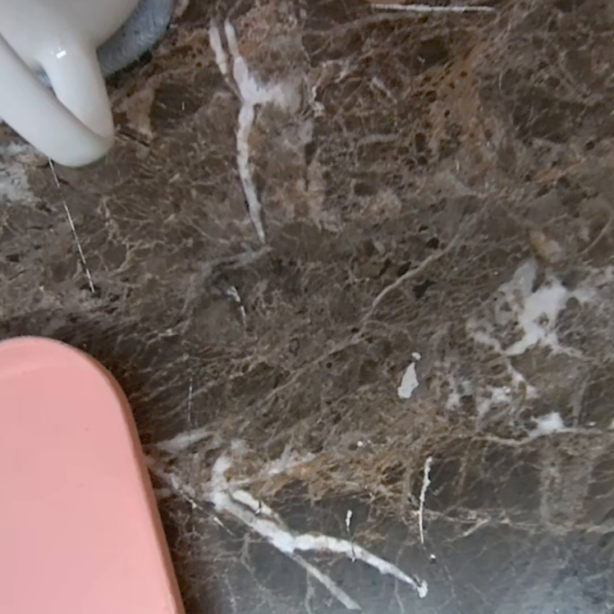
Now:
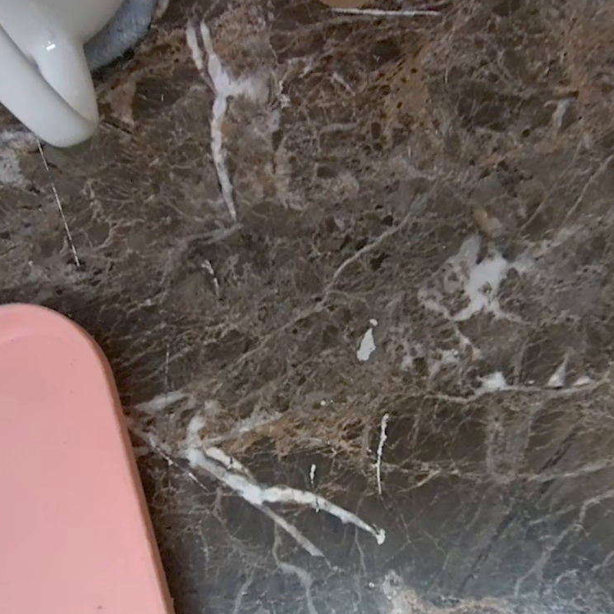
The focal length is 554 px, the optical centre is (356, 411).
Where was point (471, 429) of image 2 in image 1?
[524, 475]
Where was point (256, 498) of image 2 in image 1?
[287, 546]
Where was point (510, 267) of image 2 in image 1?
[570, 296]
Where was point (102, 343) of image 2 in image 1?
[119, 377]
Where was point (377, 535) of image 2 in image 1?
[418, 588]
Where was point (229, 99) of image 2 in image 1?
[256, 108]
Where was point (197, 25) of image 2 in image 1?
[221, 25]
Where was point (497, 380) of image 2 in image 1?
[554, 421]
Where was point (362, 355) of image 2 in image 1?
[403, 392]
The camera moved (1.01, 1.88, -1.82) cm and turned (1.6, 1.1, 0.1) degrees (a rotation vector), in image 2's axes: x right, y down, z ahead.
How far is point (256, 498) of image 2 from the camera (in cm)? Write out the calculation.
Match in image 1: (287, 546)
Lens distortion: small, but non-square pixels can throw off triangulation
Estimated depth ~ 21.1 cm
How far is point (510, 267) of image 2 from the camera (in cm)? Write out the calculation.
Match in image 1: (570, 296)
Lens distortion: small, but non-square pixels can throw off triangulation
Estimated depth ~ 20.1 cm
